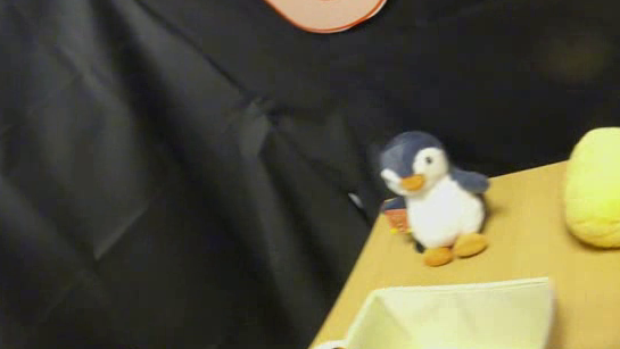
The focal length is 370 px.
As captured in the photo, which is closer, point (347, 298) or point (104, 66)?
point (347, 298)

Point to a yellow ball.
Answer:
(618, 187)

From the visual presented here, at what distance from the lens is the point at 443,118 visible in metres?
0.772

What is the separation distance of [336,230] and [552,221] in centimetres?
68.1

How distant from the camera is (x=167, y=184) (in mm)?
870

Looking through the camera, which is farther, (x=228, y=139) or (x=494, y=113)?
(x=228, y=139)

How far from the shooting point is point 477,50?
60.7 centimetres

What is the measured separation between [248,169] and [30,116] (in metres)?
0.594

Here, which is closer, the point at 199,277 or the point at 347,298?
the point at 347,298

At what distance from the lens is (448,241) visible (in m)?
0.557

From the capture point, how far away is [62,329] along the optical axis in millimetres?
585

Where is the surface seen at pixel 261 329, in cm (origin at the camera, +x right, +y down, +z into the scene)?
(-11.8, 47.8, 92.3)

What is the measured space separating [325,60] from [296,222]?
508mm

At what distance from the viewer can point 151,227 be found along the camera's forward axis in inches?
31.91

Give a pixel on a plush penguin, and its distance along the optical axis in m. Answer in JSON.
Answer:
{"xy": [435, 197], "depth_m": 0.554}

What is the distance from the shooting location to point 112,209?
762 mm

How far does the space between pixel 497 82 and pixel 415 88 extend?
0.184 m

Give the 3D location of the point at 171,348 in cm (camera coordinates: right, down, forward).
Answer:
(-30.8, 46.6, 73.6)

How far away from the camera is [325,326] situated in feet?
2.059
